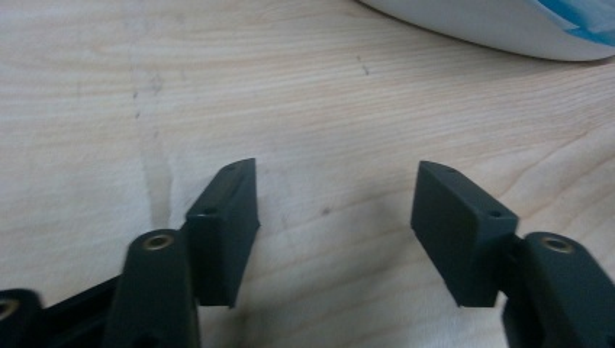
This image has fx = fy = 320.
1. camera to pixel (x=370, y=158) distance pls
5 in or so.
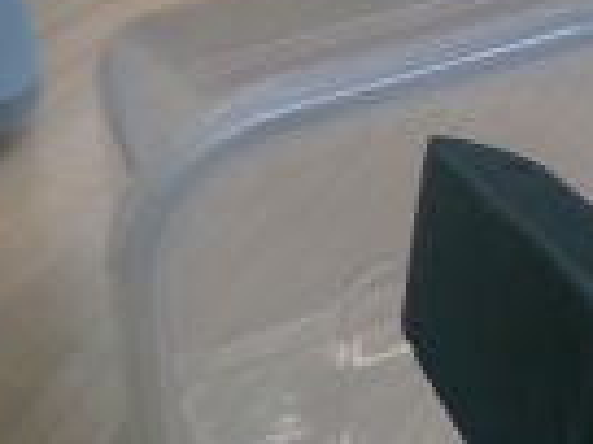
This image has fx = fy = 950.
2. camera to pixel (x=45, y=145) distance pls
10 in or so.
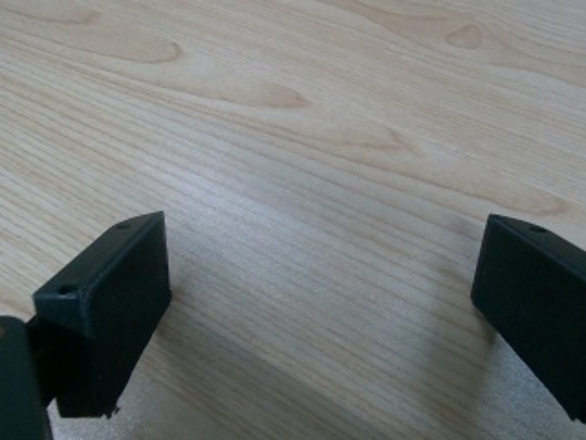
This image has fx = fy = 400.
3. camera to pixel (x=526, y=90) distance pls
5 in or so.
